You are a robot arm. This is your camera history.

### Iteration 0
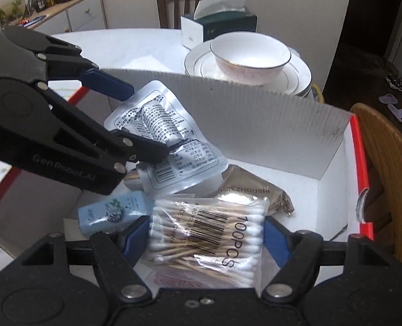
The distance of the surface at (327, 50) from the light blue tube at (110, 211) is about 1293 mm.
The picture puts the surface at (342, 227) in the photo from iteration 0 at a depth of 169 mm.
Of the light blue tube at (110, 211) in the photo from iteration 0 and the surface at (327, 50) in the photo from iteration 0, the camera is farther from the surface at (327, 50) in the photo from iteration 0.

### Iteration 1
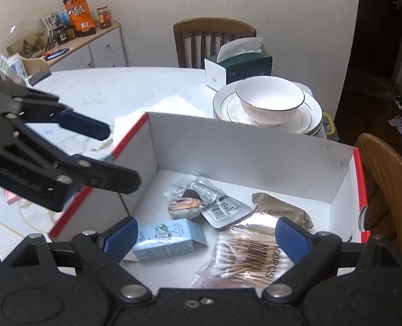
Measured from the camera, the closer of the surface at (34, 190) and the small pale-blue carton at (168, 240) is the surface at (34, 190).
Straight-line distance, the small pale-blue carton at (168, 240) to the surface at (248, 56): 452 mm.

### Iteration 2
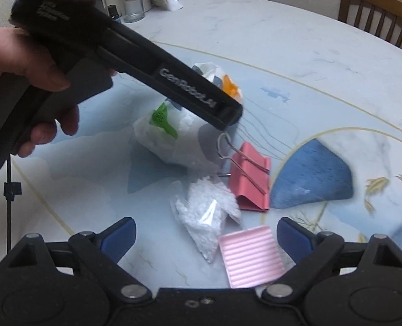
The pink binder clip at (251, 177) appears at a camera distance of 192 mm.
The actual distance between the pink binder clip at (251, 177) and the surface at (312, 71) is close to 210 mm.
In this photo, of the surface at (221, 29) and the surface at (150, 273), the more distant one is the surface at (221, 29).

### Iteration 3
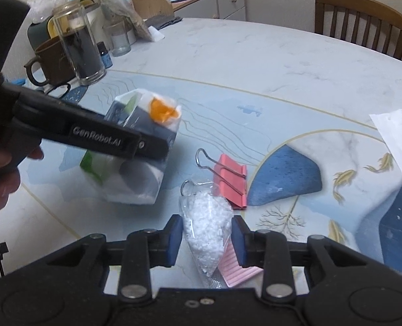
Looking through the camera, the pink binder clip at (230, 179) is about 240 mm away.
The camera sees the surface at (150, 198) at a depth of 199 mm.
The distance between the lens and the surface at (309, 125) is 297 mm.
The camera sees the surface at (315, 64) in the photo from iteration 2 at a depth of 313 mm.
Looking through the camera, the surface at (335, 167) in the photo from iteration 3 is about 250 mm away.

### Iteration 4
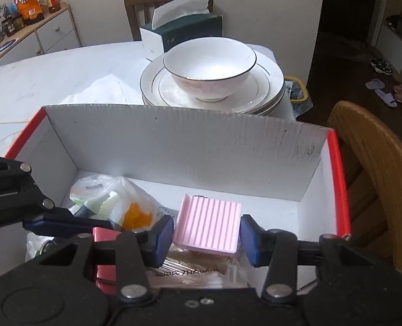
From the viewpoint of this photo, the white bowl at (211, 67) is 321 mm away.
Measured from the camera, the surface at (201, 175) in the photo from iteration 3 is 269 mm away.
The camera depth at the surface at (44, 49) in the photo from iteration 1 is 1006 mm.
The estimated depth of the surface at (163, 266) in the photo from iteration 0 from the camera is 123 mm.
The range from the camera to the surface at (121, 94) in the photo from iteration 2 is 299 mm.
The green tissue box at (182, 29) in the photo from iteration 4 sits 405 mm from the camera.
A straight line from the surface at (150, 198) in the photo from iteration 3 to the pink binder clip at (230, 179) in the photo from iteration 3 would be 83 mm long.
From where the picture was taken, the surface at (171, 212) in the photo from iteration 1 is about 299 mm away.
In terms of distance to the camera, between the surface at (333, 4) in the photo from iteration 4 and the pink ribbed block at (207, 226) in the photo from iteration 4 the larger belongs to the surface at (333, 4) in the photo from iteration 4.
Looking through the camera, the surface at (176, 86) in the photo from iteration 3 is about 392 mm away.
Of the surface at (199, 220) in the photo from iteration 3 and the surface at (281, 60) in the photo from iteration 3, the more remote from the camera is the surface at (281, 60) in the photo from iteration 3.
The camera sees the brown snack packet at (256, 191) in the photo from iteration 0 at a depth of 222 mm.
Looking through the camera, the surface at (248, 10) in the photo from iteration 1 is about 1047 mm away.
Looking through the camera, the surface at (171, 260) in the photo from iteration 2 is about 175 mm away.
